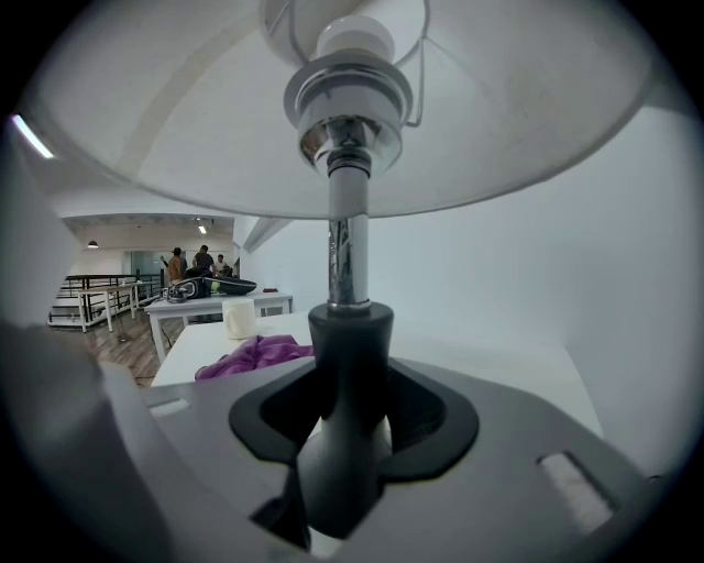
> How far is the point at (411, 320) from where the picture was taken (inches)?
18.1 in
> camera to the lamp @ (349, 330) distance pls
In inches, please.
2.8 in
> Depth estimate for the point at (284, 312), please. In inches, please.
45.1 in
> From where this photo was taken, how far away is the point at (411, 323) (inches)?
18.0 in
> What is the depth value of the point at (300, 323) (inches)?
19.4 in
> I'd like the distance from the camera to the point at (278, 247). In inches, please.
55.4 in
